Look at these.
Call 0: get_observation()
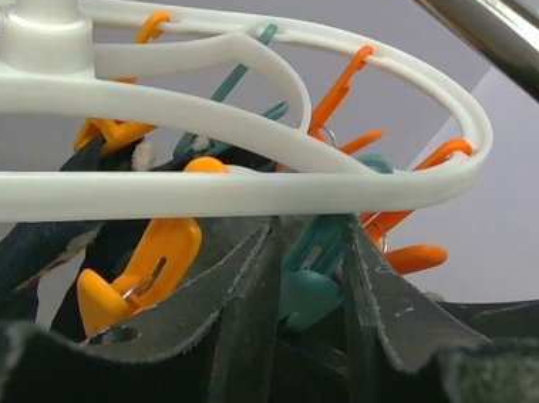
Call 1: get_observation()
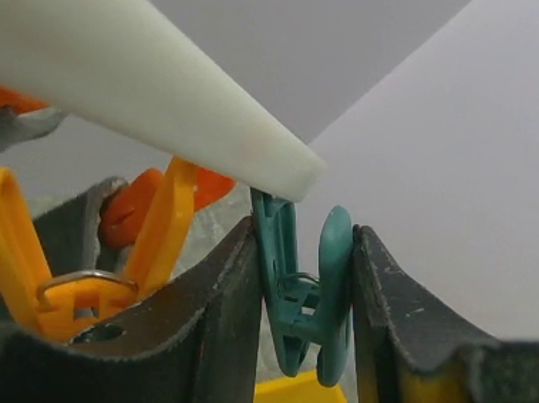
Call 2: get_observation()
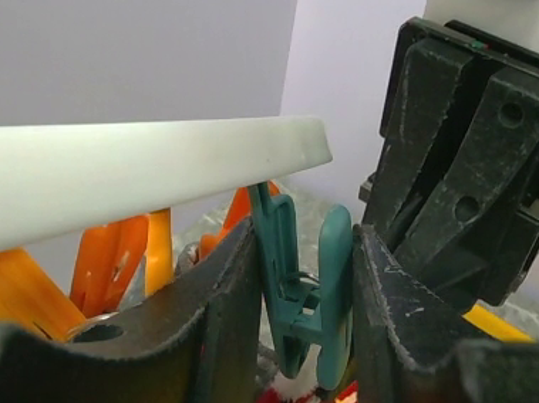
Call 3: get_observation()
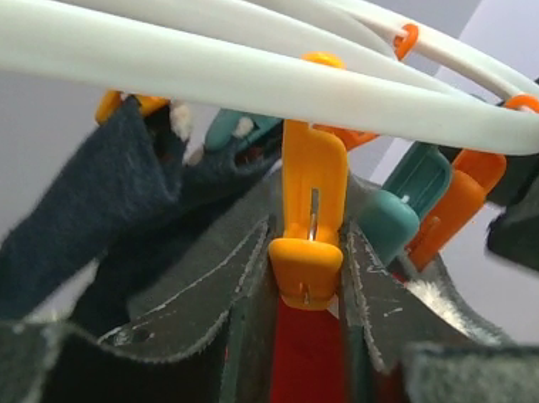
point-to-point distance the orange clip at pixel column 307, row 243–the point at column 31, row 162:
43.9 cm
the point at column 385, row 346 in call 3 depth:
7.2 cm
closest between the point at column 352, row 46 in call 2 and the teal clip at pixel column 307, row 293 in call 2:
The teal clip at pixel column 307, row 293 in call 2
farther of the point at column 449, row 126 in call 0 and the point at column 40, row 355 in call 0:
The point at column 449, row 126 in call 0
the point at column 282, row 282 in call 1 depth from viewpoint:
14.2 cm
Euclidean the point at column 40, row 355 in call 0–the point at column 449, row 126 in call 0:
81.8 cm
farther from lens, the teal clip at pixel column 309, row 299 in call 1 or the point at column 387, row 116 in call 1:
The point at column 387, row 116 in call 1
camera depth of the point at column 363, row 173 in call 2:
90.4 cm
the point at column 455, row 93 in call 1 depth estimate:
77.4 cm
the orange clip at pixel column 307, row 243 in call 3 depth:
13.2 cm
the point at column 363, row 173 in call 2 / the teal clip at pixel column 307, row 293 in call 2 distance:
77.6 cm
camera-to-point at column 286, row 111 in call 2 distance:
93.5 cm
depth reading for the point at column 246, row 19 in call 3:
13.5 cm
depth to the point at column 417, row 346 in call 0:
7.1 cm
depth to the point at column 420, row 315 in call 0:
8.5 cm
